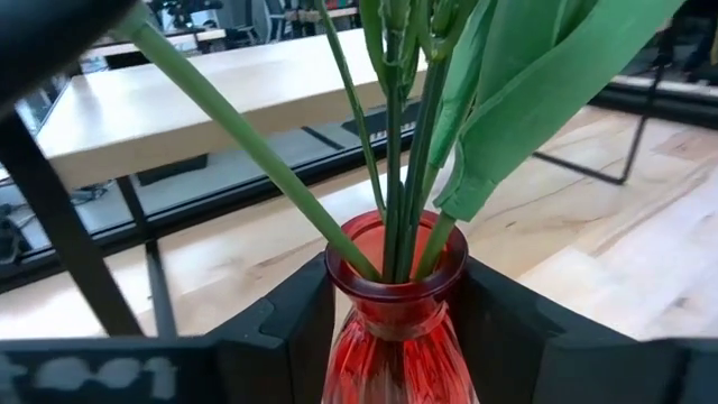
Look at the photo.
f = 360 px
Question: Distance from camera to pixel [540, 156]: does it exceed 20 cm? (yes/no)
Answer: yes

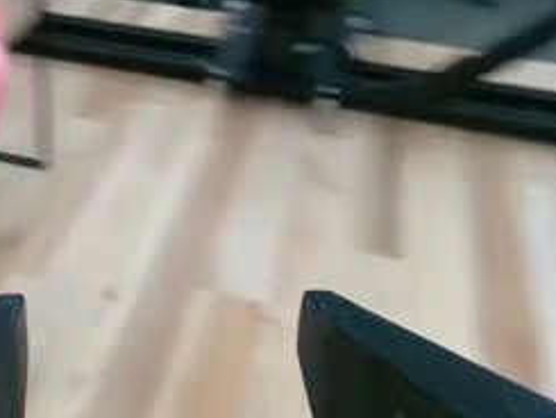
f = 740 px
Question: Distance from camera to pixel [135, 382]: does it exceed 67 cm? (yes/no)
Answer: no

